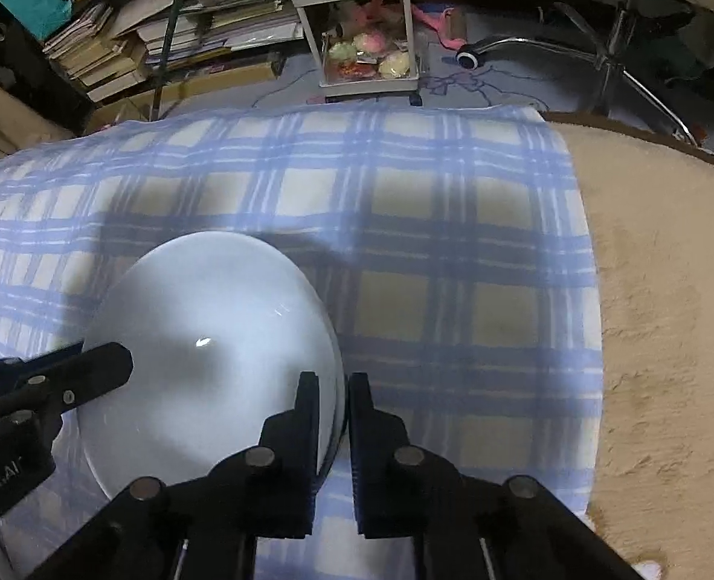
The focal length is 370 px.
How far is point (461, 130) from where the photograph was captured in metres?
0.189

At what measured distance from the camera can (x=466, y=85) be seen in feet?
2.317

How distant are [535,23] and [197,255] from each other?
1.084m

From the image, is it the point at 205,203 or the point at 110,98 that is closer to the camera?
the point at 205,203

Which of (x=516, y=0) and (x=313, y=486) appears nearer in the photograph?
(x=313, y=486)

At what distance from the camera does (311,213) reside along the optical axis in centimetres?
17.9

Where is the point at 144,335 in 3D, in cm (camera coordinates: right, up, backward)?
(-9.0, -1.9, -13.9)

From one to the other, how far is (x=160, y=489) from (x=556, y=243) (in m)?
0.175

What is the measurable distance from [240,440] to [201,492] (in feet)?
0.263

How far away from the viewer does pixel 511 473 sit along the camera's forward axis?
12.4 centimetres

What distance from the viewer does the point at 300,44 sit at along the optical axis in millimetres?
757

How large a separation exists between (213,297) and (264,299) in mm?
23

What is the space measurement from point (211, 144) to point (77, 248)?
11.7 centimetres

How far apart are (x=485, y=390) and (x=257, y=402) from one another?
92 mm

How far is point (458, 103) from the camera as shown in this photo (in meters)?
0.694

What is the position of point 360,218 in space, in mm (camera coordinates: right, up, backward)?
(2, 34, -173)

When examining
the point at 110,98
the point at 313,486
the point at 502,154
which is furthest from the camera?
the point at 110,98

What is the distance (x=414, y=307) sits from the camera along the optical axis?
15.4 centimetres

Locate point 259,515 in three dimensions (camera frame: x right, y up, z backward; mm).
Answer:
(-18, -44, -61)

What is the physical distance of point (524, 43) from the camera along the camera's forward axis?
1.989ft

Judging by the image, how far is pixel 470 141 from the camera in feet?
0.604

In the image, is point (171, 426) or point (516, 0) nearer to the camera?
point (171, 426)

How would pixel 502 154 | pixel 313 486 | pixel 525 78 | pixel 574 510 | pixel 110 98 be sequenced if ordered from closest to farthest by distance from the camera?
pixel 313 486
pixel 574 510
pixel 502 154
pixel 525 78
pixel 110 98
